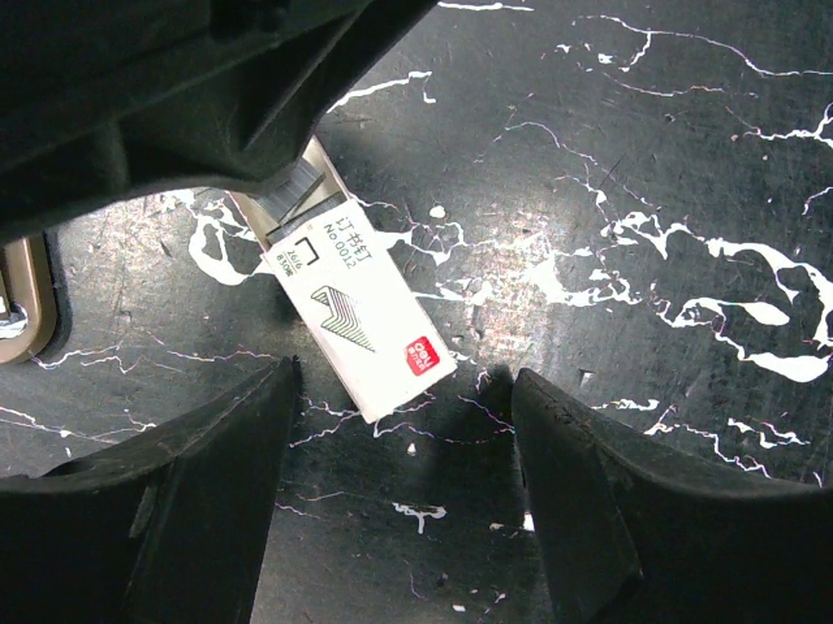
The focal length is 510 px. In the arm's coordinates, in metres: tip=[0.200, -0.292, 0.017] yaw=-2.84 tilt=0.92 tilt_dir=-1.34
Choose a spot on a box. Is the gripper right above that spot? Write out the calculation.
Box: at (358, 313)
Going straight down, the gripper lands at: (400, 379)
Gap right in the image ≈ -0.013 m
Gap up in the image ≈ 0.019 m
Image right, in the arm's axes = (cos(yaw), sin(yaw)) = (cos(-2.84), sin(-2.84)) = (-0.955, -0.297)
Image up, in the arm's axes = (-sin(yaw), cos(yaw)) = (0.297, -0.955)
Move = gap right · image right + gap up · image up = -0.013 · (-0.955, -0.297) + 0.019 · (0.297, -0.955) = (0.018, -0.014) m
Goal = tip + move = (0.200, -0.292) + (0.018, -0.014) = (0.218, -0.306) m
Length of the move = √(0.018² + (-0.014)²) = 0.023 m
Lined up (within 0.02 m)? 0.023 ≥ 0.02, so no
